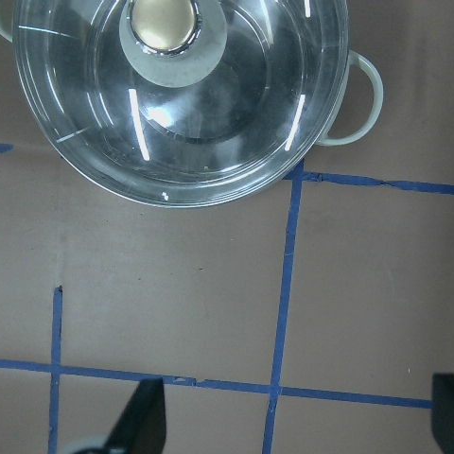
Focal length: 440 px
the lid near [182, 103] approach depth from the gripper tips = 27.4cm.
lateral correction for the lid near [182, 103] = Left.
